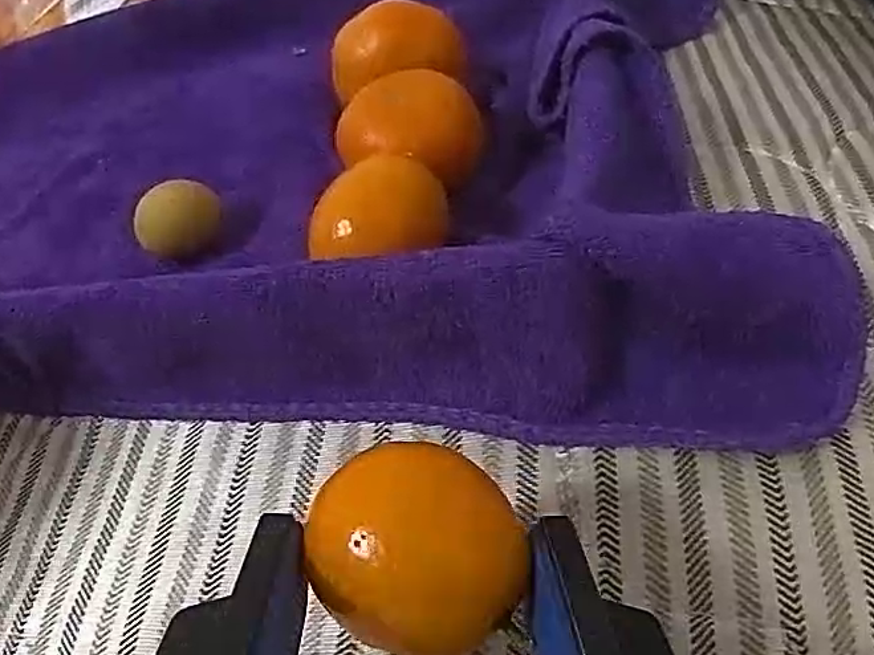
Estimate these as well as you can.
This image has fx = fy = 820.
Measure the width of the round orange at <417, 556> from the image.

32 mm.

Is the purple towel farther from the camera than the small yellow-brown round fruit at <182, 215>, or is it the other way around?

The small yellow-brown round fruit.

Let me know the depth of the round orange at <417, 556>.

105 mm.

